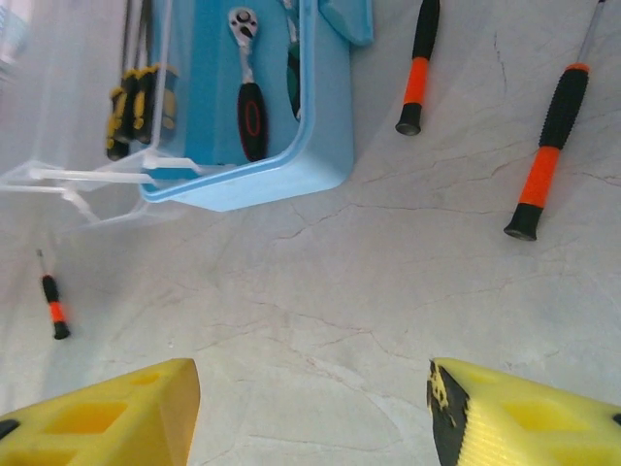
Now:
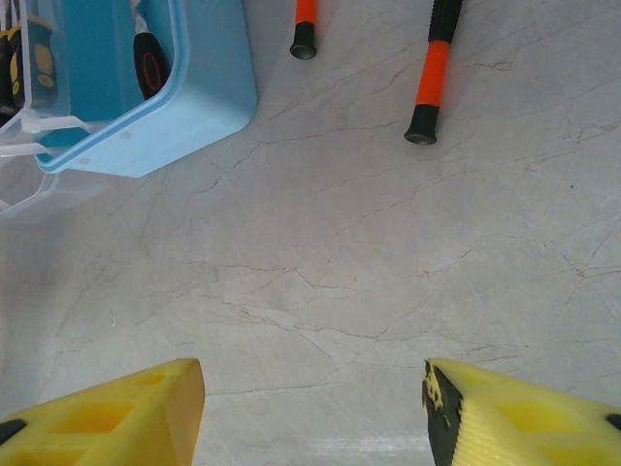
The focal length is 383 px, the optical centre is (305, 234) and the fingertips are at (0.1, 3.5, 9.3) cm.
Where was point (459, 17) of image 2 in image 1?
[573, 127]
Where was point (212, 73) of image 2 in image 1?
[326, 141]
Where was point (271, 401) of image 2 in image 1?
[325, 457]
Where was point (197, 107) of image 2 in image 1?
[304, 168]
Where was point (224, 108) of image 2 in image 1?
[325, 169]
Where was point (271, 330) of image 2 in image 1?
[336, 386]
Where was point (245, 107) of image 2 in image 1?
[342, 170]
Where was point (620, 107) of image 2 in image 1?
out of view
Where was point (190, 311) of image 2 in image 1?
[253, 349]
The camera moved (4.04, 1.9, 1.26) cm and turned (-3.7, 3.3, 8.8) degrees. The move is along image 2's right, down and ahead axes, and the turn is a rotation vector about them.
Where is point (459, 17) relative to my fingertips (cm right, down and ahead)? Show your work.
In image 1: (573, 127)
Lens distortion: small
Corrected for the turn = (573, 127) rotated by (3.7, -3.3, -8.8) degrees = (526, 66)
Shift in x = 526 - 459 = 67 px
Pixels from centre = 526 - 305 = 221 px
Depth = (focal length * move right - pixels from centre * move ahead) / shift = (383 * 4.04 - 221 * 1.26) / 67 = (1547.32 - 278.46) / 67 = 1268.86 / 67 = 18.9 cm
Right of the camera = (x - centre x) * depth / focal length = (459 - 305) * 18.9 / 383 = 7.6 cm
Down from the camera = (y - centre y) * depth / focal length = (17 - 234) * 18.9 / 383 = -10.7 cm
Offset = (right, down, depth) - fingertips = (7.6, -10.7, 18.9) - (0.1, 3.5, 9.3) = (7.5, -14.2, 9.6) cm
Between the fingers? no
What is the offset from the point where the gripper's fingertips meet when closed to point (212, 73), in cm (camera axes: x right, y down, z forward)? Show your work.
In image 1: (326, 141)
Lens distortion: small
Corrected for the turn = (326, 141) rotated by (3.7, -3.3, -8.8) degrees = (288, 114)
Shift in x = 288 - 212 = 76 px
Pixels from centre = 288 - 305 = -17 px
Depth = (focal length * move right - pixels from centre * move ahead) / shift = (383 * 4.04 - (-17) * 1.26) / 76 = (1547.32 - (-21.42)) / 76 = 1568.74 / 76 = 20.6 cm
Right of the camera = (x - centre x) * depth / focal length = (212 - 305) * 20.6 / 383 = -5.0 cm
Down from the camera = (y - centre y) * depth / focal length = (73 - 234) * 20.6 / 383 = -8.7 cm
Offset = (right, down, depth) - fingertips = (-5.0, -8.7, 20.6) - (0.1, 3.5, 9.3) = (-5.1, -12.2, 11.3) cm
Between the fingers? no
